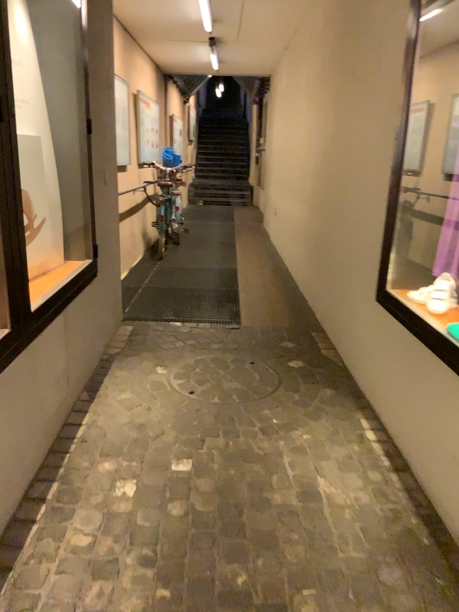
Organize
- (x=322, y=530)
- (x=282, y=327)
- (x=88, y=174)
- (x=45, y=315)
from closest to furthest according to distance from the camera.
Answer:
(x=322, y=530) → (x=45, y=315) → (x=88, y=174) → (x=282, y=327)

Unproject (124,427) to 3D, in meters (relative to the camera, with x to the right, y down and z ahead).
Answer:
(-0.49, 0.60, 2.39)

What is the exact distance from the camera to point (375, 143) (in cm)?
276

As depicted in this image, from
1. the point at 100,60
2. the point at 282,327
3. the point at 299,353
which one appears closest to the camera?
the point at 100,60

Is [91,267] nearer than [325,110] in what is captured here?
Yes

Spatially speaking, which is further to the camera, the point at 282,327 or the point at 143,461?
the point at 282,327

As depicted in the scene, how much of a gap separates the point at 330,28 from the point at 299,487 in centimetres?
354

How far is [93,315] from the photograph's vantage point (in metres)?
2.89

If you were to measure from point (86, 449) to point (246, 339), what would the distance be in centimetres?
163

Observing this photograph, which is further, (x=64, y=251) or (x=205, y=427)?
(x=64, y=251)

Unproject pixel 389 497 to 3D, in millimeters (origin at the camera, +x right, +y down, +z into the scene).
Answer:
(628, 772, 1987)

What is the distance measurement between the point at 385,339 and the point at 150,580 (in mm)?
1556

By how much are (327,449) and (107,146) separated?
77.5 inches

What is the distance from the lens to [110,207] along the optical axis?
9.94ft

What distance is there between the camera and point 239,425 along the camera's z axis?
8.07ft

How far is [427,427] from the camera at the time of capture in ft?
6.55

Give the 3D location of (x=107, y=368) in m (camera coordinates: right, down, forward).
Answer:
(-0.72, 0.41, 3.05)

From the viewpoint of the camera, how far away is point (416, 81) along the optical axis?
7.66 feet

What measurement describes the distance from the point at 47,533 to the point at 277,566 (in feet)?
2.54

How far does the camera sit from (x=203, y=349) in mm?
3398

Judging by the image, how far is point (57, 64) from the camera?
8.60ft

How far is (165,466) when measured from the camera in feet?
6.94

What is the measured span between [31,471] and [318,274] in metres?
2.86
